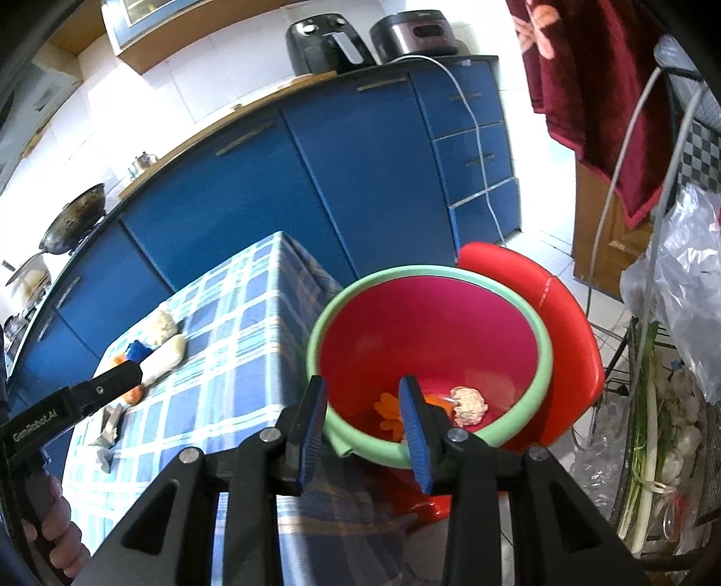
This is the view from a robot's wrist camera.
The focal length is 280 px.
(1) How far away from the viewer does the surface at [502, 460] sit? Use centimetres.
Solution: roughly 6.7 centimetres
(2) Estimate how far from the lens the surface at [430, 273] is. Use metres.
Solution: roughly 0.347 metres
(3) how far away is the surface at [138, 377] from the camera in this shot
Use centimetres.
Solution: roughly 13.9 centimetres
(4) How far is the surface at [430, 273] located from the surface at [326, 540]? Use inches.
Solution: roughly 12.3 inches
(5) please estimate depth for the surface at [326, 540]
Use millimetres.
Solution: roughly 137 millimetres
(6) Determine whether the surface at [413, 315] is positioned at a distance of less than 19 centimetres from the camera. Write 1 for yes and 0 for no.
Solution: 0
